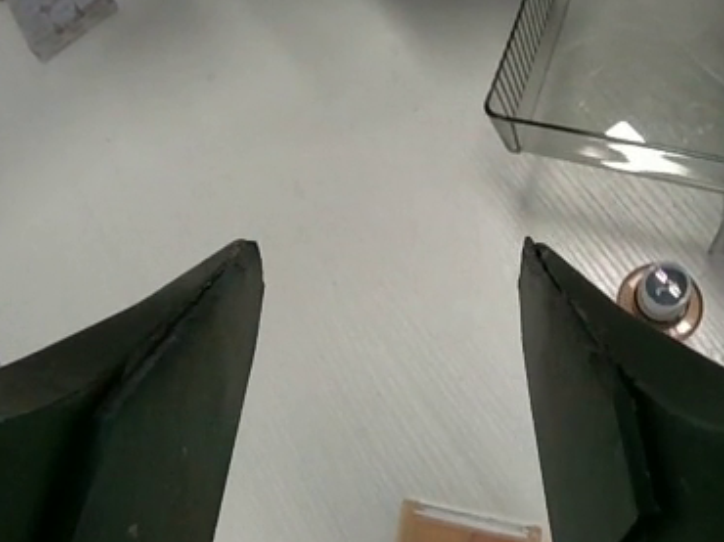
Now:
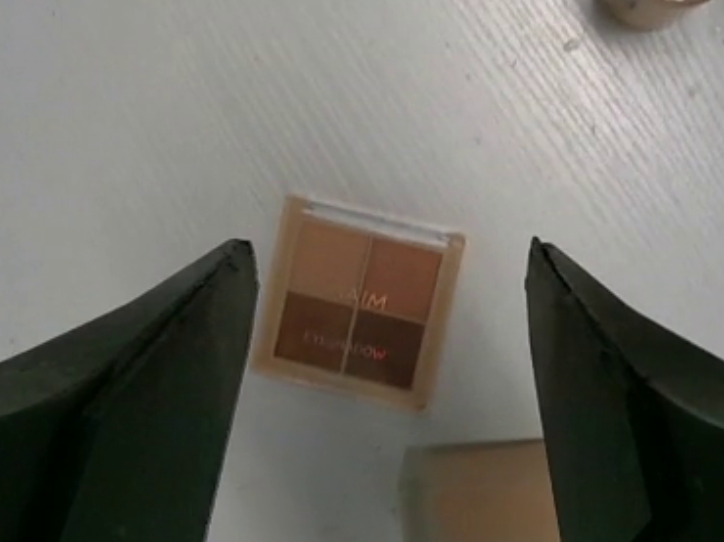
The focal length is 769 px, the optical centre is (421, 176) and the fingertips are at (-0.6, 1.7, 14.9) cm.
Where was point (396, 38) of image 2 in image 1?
[478, 374]
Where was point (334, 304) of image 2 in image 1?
out of view
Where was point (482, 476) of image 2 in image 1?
out of view
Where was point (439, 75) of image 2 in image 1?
[512, 400]
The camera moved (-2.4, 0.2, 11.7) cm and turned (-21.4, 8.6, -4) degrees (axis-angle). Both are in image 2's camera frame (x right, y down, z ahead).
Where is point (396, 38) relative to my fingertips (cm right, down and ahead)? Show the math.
Match in image 1: (478, 374)
Lens distortion: small
Corrected for the turn = (478, 374) rotated by (21.4, -8.6, 4) degrees = (357, 81)
Parallax in y = 81 - 38 = 43 px
Pixels from centre = 81 - 176 = -95 px
Depth = (focal length * move down - pixels from centre * move ahead) / parallax = (769 * 0.2 - (-95) * 11.7) / 43 = (153.8 - (-1111.5)) / 43 = 1265.3 / 43 = 29.4 cm
Right of the camera = (x - centre x) * depth / focal length = (396 - 421) * 29.4 / 769 = -1.0 cm
Down from the camera = (y - centre y) * depth / focal length = (38 - 176) * 29.4 / 769 = -5.3 cm
From the fingertips = (right, down, depth) - fingertips = (-1.0, -5.3, 29.4) - (-0.6, 1.7, 14.9) = (-0.4, -7.0, 14.5) cm
Would the fingertips close on that exact spot? no
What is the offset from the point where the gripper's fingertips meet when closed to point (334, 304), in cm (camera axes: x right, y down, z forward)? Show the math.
Match in image 1: out of view, so can't triangulate
Depth ≈ 28.7 cm
Right of the camera = (x - centre x) * depth / focal length = (334 - 421) * 28.7 / 769 = -3.2 cm
Down from the camera = (y - centre y) * depth / focal length = (304 - 176) * 28.7 / 769 = 4.8 cm
From the fingertips = (right, down, depth) - fingertips = (-3.2, 4.8, 28.7) - (-0.6, 1.7, 14.9) = (-2.6, 3.1, 13.8) cm
Would the fingertips close on that exact spot? no
